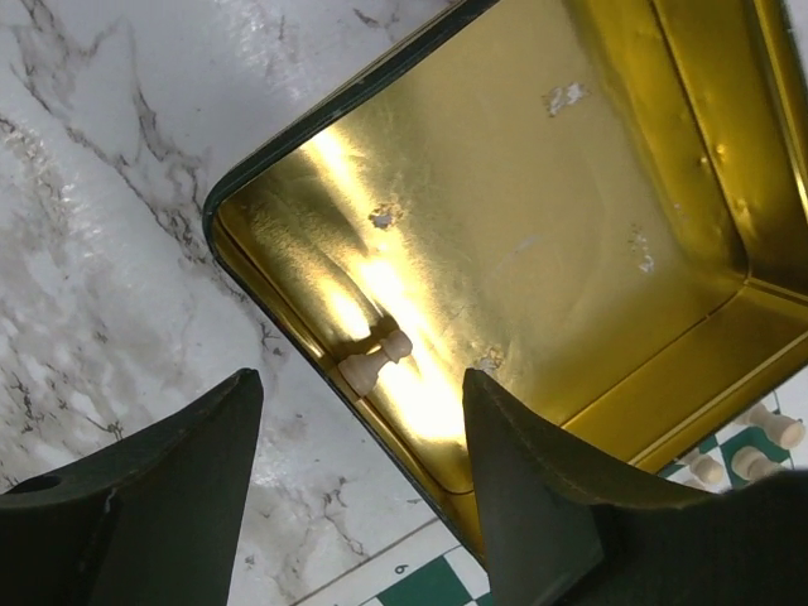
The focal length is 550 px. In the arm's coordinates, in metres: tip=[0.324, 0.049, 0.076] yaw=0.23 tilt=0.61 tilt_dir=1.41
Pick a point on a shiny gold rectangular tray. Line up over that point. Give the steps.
Shiny gold rectangular tray: pixel (547, 198)
Where the gripper would land: (324, 313)
Offset right in the image ≈ 0.086 m
Offset up in the image ≈ 0.040 m
Image right, in the arm's axes = (cos(yaw), sin(yaw)) = (cos(0.23), sin(0.23)) = (0.974, 0.228)
Image up, in the arm's axes = (-sin(yaw), cos(yaw)) = (-0.228, 0.974)
Move = offset right × image right + offset up × image up = 0.086 × (0.974, 0.228) + 0.040 × (-0.228, 0.974) = (0.075, 0.059) m
New position = tip + move = (0.324, 0.049) + (0.075, 0.059) = (0.399, 0.108) m
Distance to move = √(0.075² + 0.059²) = 0.095 m
Lined up before moving (within 0.02 m)? 0.095 ≥ 0.02, so no
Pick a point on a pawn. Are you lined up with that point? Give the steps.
Pawn: pixel (360, 366)
Where the gripper would land: (324, 313)
Offset right in the image ≈ 0.011 m
Offset up in the image ≈ -0.018 m
Image right, in the arm's axes = (cos(yaw), sin(yaw)) = (cos(0.23), sin(0.23)) = (0.974, 0.228)
Image up, in the arm's axes = (-sin(yaw), cos(yaw)) = (-0.228, 0.974)
Move = offset right × image right + offset up × image up = 0.011 × (0.974, 0.228) + (-0.018) × (-0.228, 0.974) = (0.015, -0.015) m
New position = tip + move = (0.324, 0.049) + (0.015, -0.015) = (0.339, 0.034) m
Distance to move = √(0.015² + (-0.015)²) = 0.021 m
Lined up (within 0.02 m)? 0.021 ≥ 0.02, so no
